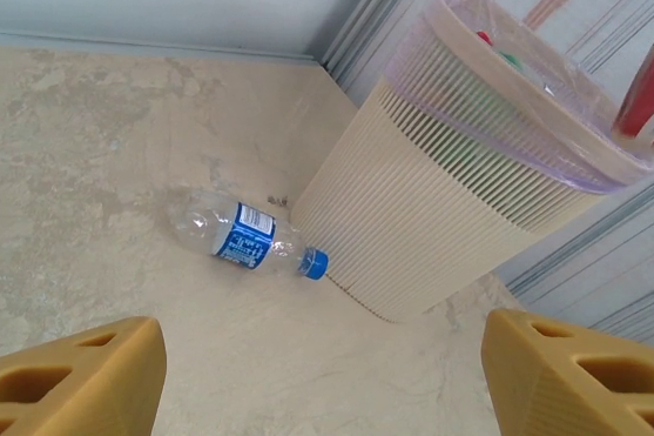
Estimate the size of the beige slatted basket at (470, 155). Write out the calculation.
Real size ~ 36.6 cm
Opposite edges: (365, 305), (562, 58)
Apparent size = sqrt((562 - 365)**2 + (305 - 58)**2) = 316 px
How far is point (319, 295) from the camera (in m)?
0.497
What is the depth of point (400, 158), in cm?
41.6
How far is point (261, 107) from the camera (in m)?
0.687
